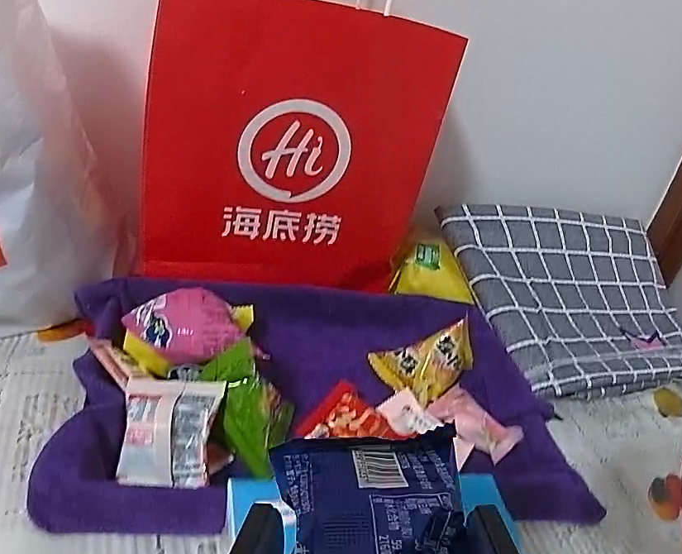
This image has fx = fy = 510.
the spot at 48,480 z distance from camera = 23 cm.
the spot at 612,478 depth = 37 cm.
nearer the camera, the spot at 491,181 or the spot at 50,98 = The spot at 50,98.
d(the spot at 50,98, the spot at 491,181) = 46 cm.
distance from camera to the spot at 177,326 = 32 cm.
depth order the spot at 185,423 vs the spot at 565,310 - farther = The spot at 565,310.
